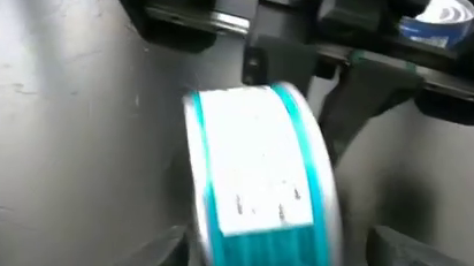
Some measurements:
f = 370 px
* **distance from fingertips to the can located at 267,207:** 1.7 cm
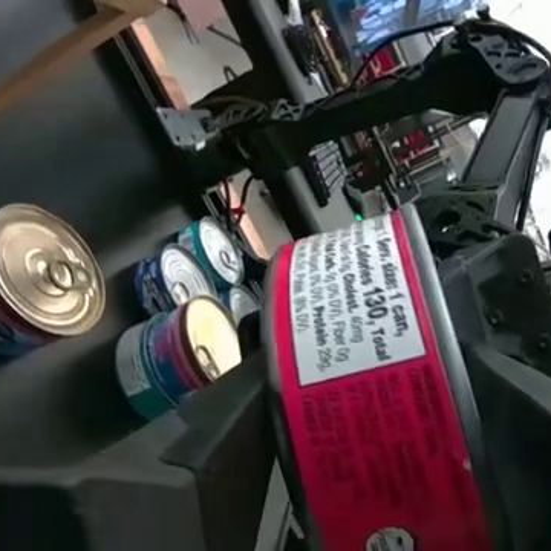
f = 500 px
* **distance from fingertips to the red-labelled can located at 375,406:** 2.7 cm
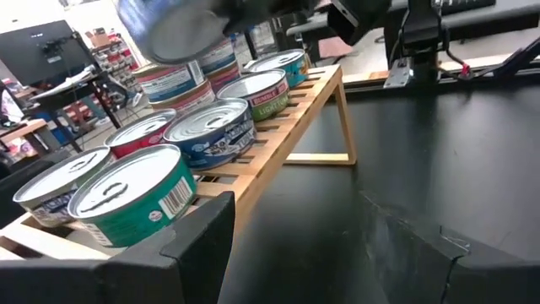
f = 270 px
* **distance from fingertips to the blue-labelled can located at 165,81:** 28.3 cm
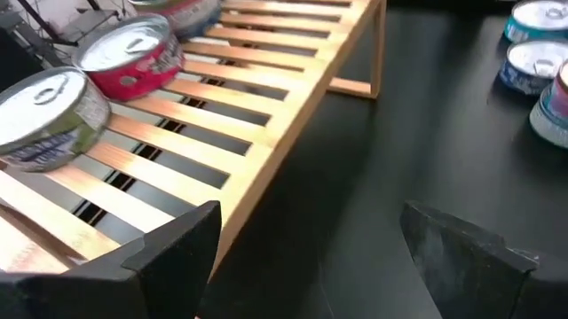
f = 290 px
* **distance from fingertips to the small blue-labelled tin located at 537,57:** 44.6 cm
